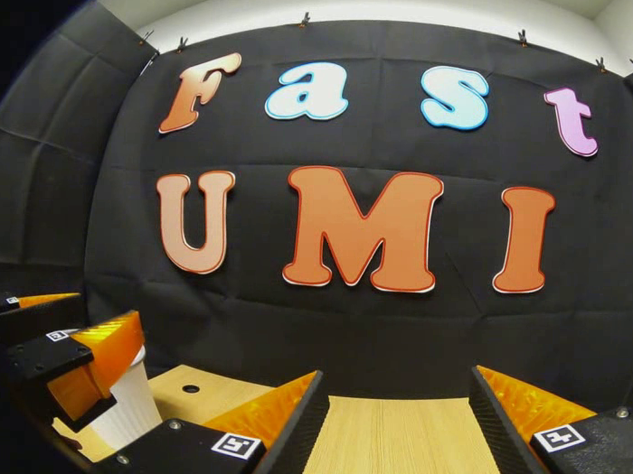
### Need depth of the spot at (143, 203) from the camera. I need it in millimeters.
approx. 594mm

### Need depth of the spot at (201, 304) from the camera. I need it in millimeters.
approx. 571mm

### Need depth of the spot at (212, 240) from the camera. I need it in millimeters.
approx. 548mm

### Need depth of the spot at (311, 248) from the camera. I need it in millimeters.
approx. 500mm

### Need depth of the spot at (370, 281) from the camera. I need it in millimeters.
approx. 483mm

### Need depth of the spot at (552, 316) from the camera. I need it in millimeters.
approx. 408mm

